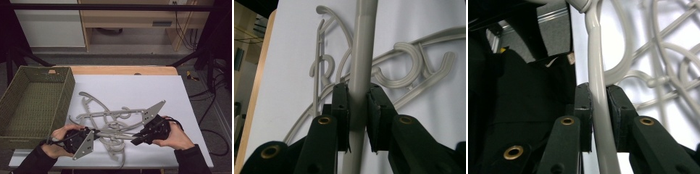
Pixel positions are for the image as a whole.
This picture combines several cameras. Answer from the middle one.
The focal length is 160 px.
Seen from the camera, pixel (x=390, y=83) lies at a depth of 21 centimetres.
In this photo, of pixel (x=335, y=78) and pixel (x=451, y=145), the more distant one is pixel (x=335, y=78).
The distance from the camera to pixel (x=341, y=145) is 8 centimetres.
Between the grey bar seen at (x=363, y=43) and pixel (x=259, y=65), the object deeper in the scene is pixel (x=259, y=65).
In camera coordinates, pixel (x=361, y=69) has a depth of 9 centimetres.
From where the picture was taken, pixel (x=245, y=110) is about 170 centimetres away.
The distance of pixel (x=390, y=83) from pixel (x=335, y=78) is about 10 centimetres.
